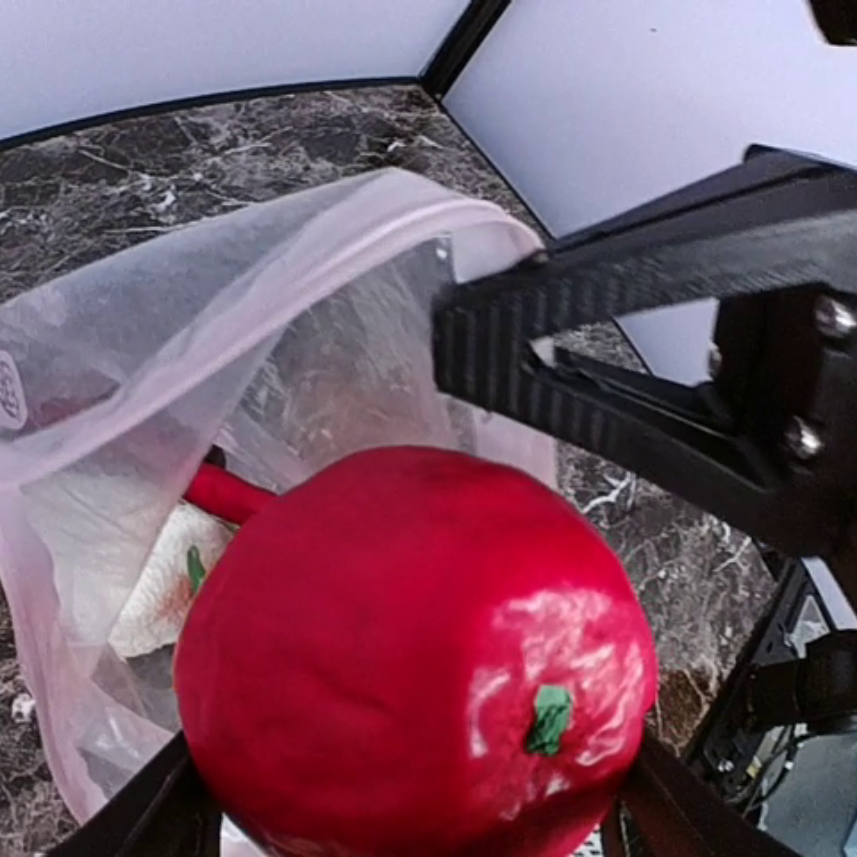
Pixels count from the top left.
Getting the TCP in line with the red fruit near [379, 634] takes 0 centimetres to the left and 4 centimetres up.
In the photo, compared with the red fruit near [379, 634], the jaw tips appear lower.
